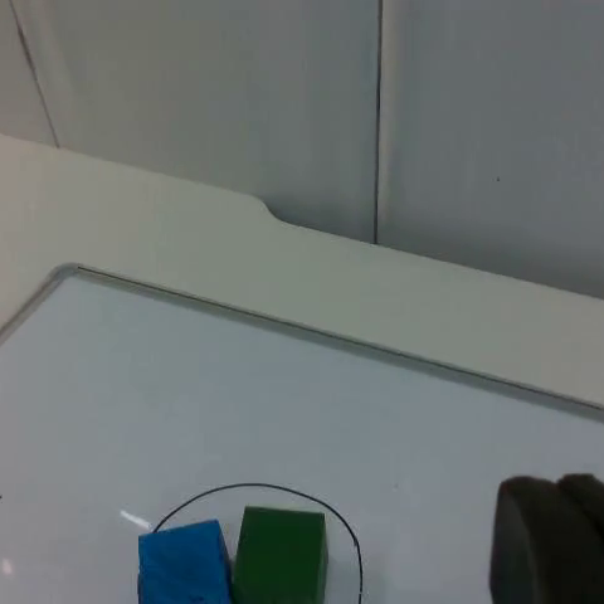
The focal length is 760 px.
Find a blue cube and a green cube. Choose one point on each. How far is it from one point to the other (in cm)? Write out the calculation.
Blue cube: at (185, 559), depth: about 44.6 cm
Green cube: at (279, 565), depth: about 43.7 cm
Offset across the image: about 5.4 cm
Depth offset = 44.6 - 43.7 = 0.9 cm
Straight-line distance = sqrt(offset across the image^2 + depth offset^2) = sqrt(5.4^2 + 0.9^2) = 5.5 cm
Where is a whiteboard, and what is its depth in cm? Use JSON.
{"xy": [126, 399], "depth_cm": 60.7}
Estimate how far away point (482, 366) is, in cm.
59.6
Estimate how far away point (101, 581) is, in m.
0.499
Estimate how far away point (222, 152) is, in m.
0.775
